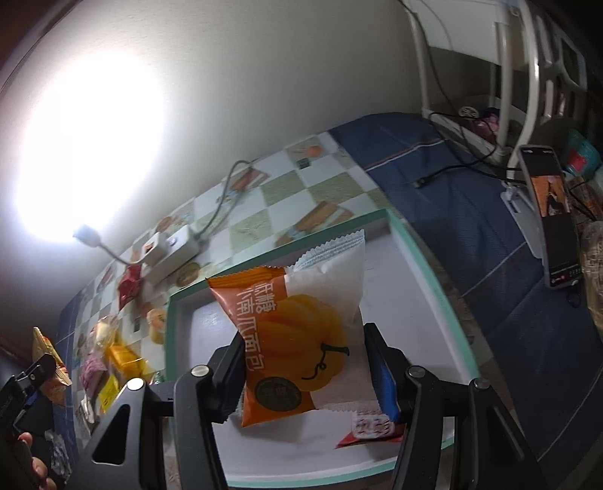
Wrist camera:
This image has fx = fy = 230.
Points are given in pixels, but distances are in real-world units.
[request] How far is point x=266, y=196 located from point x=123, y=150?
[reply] That's roughly 31.2 centimetres.
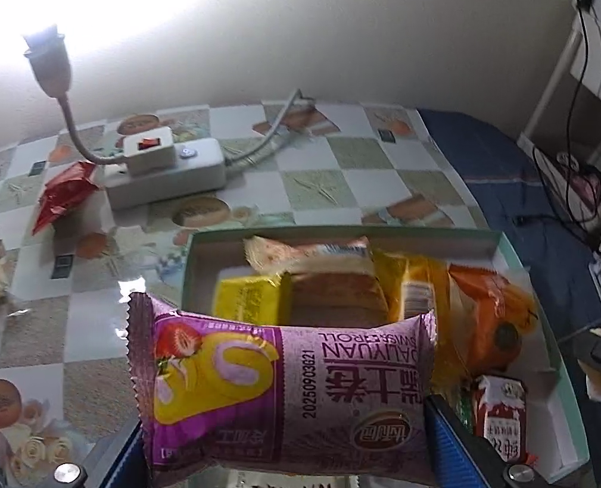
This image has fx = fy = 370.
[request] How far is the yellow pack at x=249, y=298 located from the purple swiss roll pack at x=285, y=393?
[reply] That's roughly 14.3 centimetres.
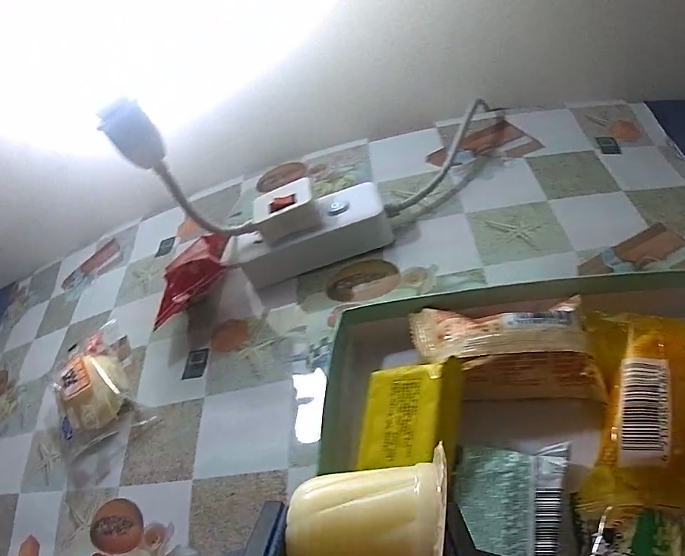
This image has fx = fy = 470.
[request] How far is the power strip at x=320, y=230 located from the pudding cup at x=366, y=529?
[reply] That's roughly 26.7 centimetres.
